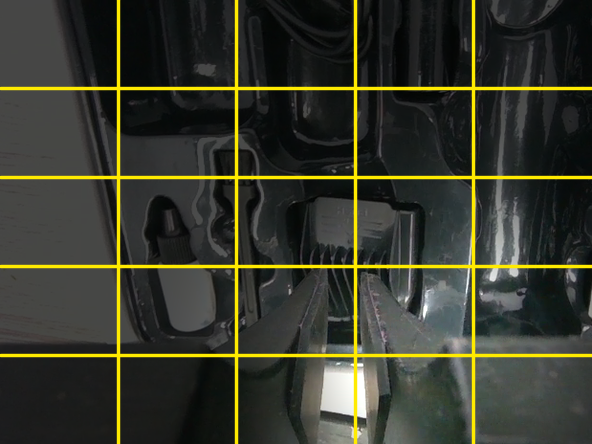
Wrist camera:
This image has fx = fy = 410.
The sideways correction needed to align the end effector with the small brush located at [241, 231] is 38 mm to the left.
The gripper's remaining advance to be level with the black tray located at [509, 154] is 48 mm.
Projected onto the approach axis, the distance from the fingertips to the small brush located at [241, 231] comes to 21 mm.
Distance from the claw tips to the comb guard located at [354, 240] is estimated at 19 mm.
